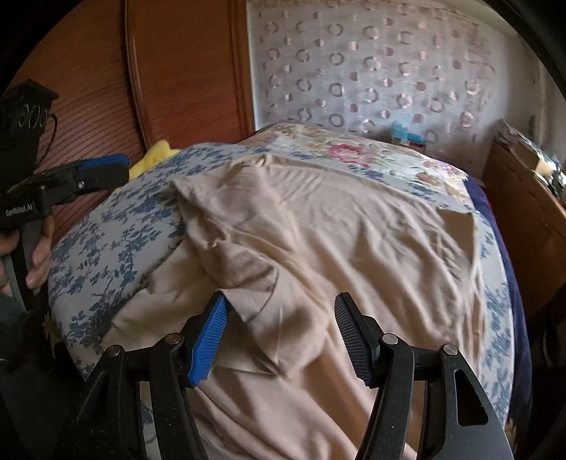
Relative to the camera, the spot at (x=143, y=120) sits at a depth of six hundred twenty-four millimetres.
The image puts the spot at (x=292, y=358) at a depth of one hundred twenty-nine millimetres.
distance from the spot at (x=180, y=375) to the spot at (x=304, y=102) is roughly two thousand one hundred ninety-six millimetres
